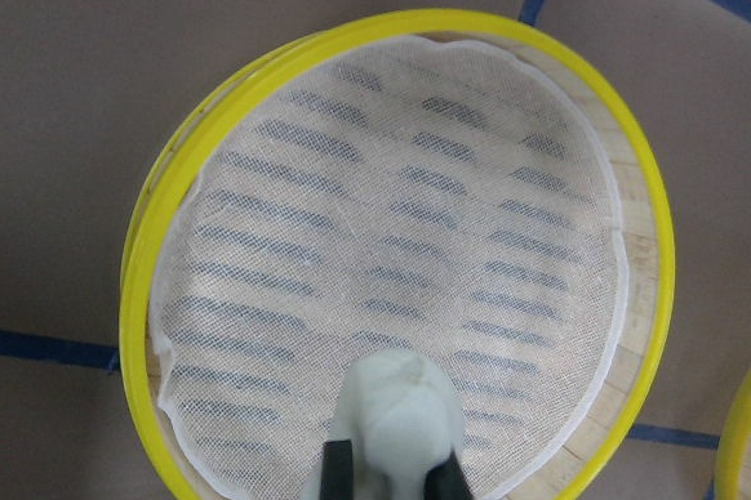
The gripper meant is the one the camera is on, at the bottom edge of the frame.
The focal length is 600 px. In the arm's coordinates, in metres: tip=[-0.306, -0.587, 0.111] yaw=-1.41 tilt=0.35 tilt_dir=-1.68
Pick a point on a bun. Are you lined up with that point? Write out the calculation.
Bun: pixel (396, 407)
Where the gripper would land: (388, 482)
Offset right in the image ≈ 0.004 m
Offset up in the image ≈ 0.020 m
Image right, in the arm's axes = (cos(yaw), sin(yaw)) = (cos(-1.41), sin(-1.41)) = (0.160, -0.987)
Image up, in the arm's axes = (-sin(yaw), cos(yaw)) = (0.987, 0.160)
Move = offset right × image right + offset up × image up = 0.004 × (0.160, -0.987) + 0.020 × (0.987, 0.160) = (0.020, -0.001) m
Target = tip + move = (-0.306, -0.587) + (0.020, -0.001) = (-0.286, -0.588) m
Distance to move = √(0.020² + (-0.001)²) = 0.02002 m
Lined up (within 0.02 m)? 0.02002 ≥ 0.02, so no
